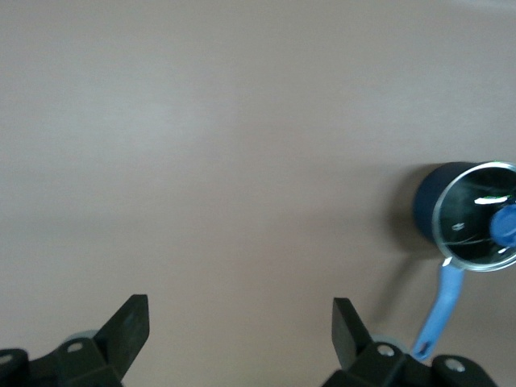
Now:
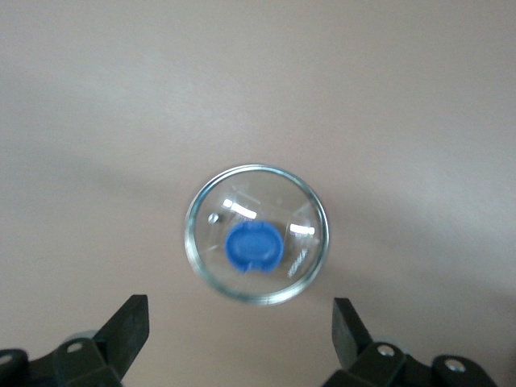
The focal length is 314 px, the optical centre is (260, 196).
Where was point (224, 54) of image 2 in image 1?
[129, 70]
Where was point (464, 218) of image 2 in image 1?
[321, 122]
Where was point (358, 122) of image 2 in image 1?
[229, 84]
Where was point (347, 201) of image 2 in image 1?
[242, 137]
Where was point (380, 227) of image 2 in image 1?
[269, 147]
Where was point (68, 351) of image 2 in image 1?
on the gripper
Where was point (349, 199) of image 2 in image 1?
[243, 135]
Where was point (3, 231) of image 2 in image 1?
[32, 236]
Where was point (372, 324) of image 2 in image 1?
[289, 213]
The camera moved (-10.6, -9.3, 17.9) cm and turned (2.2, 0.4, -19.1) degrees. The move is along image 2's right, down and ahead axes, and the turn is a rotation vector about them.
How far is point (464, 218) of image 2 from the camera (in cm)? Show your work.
Same point in image 1: (321, 122)
Lens distortion: small
With the camera's turn undone = (321, 122) rotated by (-2.2, -0.4, 19.1) degrees = (337, 158)
Shift in x = 337 - 464 = -127 px
Pixels from centre = 337 - 260 = 77 px
Depth = (focal length × move right - pixels from centre × move ahead) / shift = (314 × (-10.6) - 77 × 17.9) / (-127) = (-3328.4 - 1378.3) / (-127) = -4706.7 / (-127) = 37.1 cm
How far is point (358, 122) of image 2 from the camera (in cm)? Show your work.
Same point in image 1: (229, 84)
Lens distortion: small
With the camera's turn undone = (229, 84) rotated by (-2.2, -0.4, 19.1) degrees = (263, 93)
Shift in x = 263 - 358 = -95 px
Pixels from centre = 263 - 260 = 3 px
Depth = (focal length × move right - pixels from centre × move ahead) / shift = (314 × (-10.6) - 3 × 17.9) / (-95) = (-3328.4 - 53.7) / (-95) = -3382.1 / (-95) = 35.6 cm
